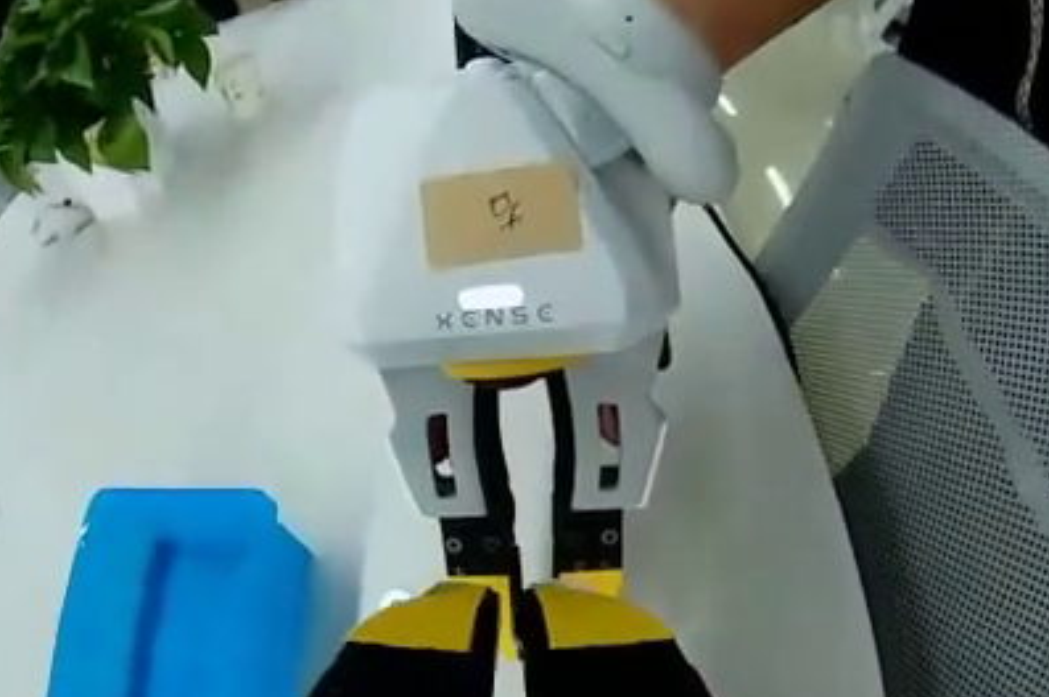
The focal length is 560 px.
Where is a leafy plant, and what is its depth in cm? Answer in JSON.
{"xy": [67, 40], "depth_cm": 34.1}
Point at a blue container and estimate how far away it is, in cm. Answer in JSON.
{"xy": [180, 642], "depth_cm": 21.8}
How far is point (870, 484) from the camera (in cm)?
25.1
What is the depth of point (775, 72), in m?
2.096
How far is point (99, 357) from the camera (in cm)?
38.3
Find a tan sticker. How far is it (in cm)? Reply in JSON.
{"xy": [521, 212], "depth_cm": 8.6}
